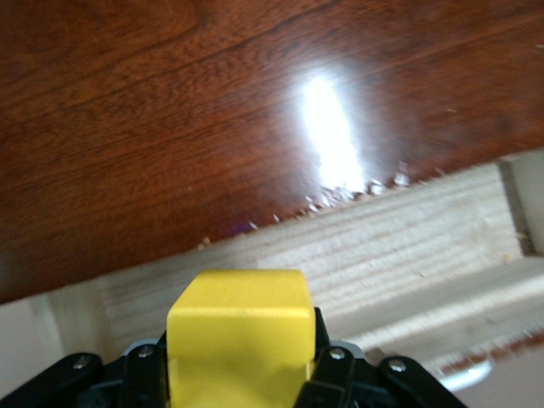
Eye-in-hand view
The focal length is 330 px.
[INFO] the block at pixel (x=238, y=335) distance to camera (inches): 4
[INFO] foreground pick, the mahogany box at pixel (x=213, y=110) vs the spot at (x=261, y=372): spot at (x=261, y=372)
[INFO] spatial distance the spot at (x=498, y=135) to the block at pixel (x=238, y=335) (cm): 14
